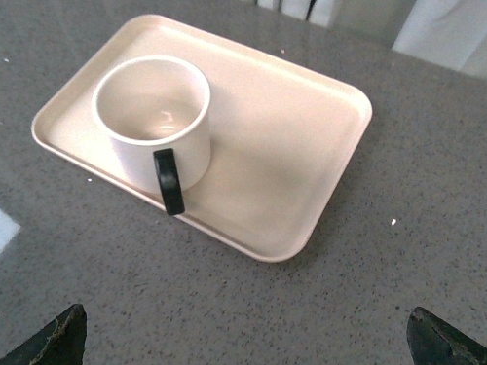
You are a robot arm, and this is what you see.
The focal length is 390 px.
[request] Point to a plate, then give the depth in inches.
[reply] 293,138, 16 inches
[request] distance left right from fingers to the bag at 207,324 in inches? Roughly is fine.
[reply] can't see any bag
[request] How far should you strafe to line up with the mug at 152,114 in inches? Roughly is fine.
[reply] 3 inches to the left
